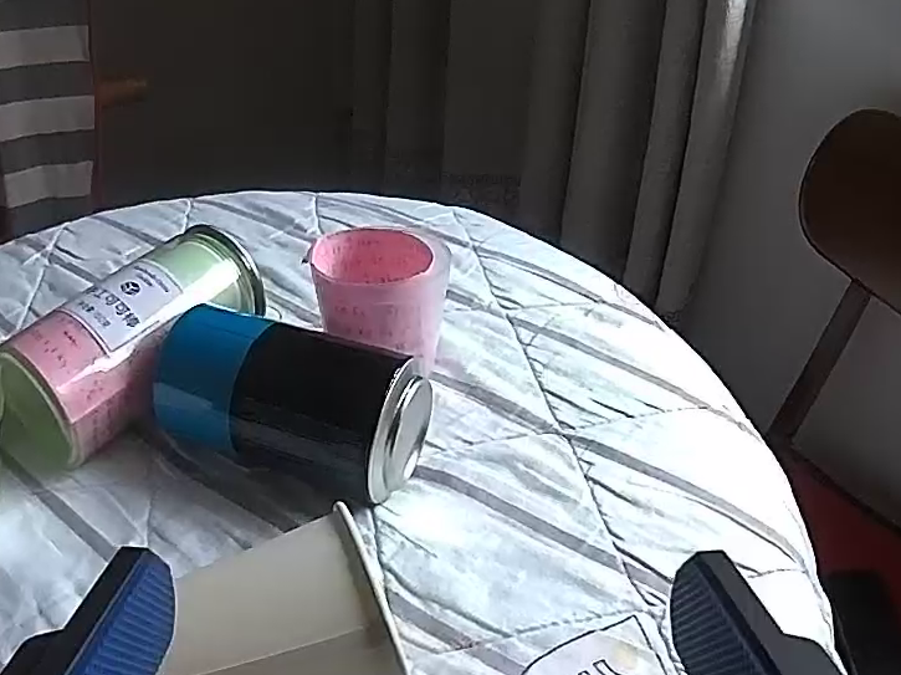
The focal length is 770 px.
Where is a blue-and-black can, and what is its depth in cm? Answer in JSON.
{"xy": [249, 388], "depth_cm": 31.7}
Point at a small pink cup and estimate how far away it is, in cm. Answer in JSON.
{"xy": [380, 281], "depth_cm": 38.6}
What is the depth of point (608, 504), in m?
0.336
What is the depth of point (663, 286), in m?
0.954
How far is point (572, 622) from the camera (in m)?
0.282
